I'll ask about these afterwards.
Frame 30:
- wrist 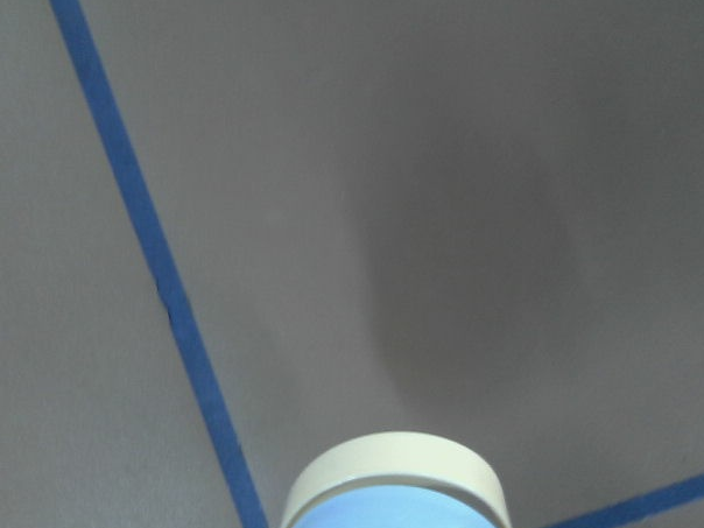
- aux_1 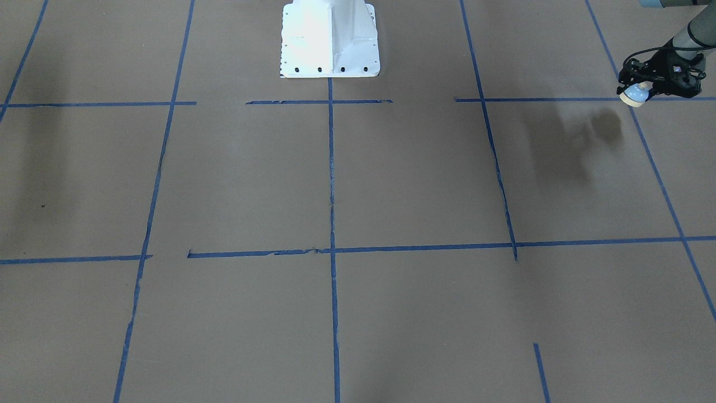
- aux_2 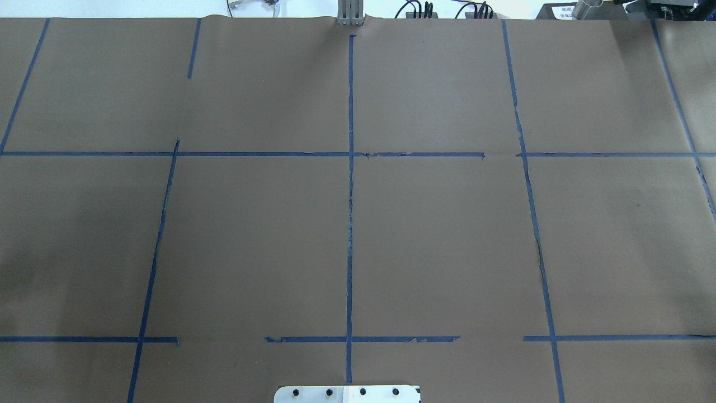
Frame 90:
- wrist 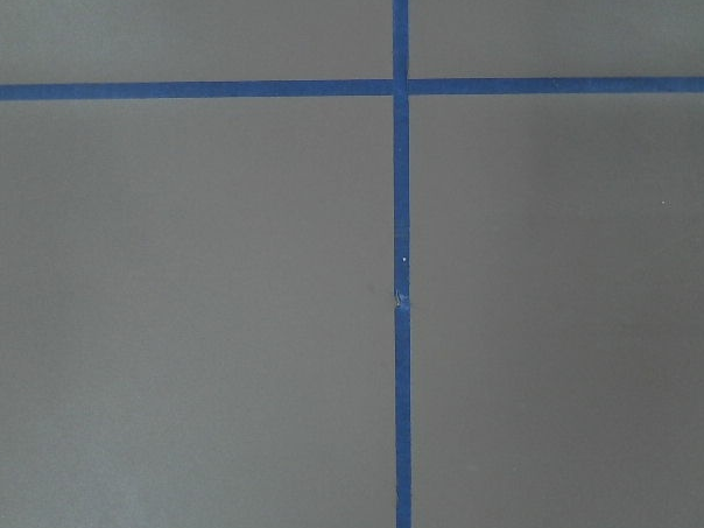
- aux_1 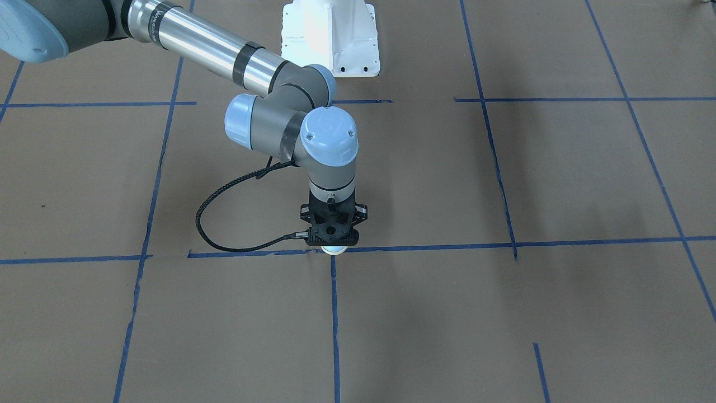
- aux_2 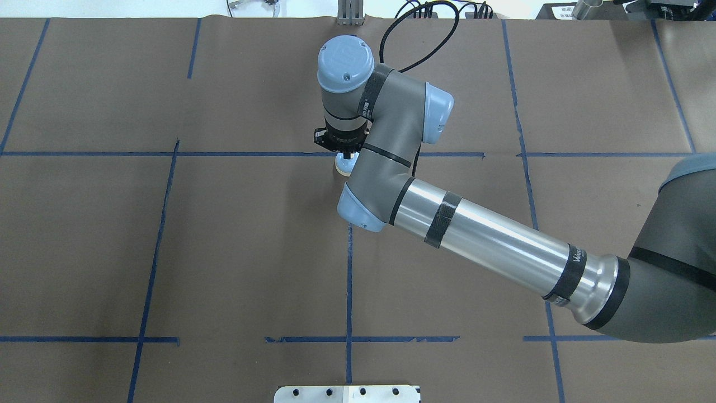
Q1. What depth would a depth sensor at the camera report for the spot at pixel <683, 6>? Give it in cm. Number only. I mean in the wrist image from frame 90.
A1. 33.8

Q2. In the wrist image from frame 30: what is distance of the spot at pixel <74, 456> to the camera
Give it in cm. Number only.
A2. 20.5

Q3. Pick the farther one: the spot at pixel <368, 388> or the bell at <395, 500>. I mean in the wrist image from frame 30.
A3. spot at pixel <368, 388>

